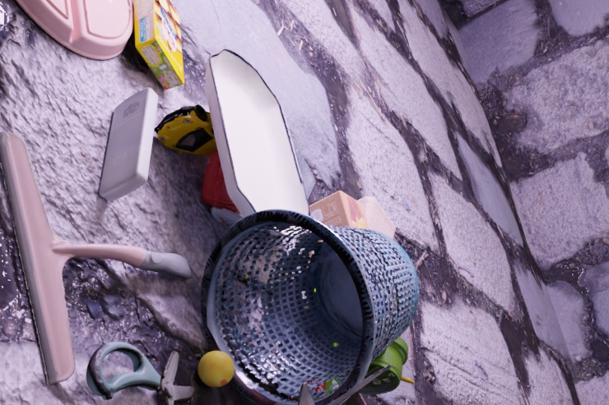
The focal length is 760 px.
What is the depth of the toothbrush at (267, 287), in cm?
104.0
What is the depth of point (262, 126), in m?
0.938
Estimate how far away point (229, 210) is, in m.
0.983
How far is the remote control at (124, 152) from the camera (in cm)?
84.1
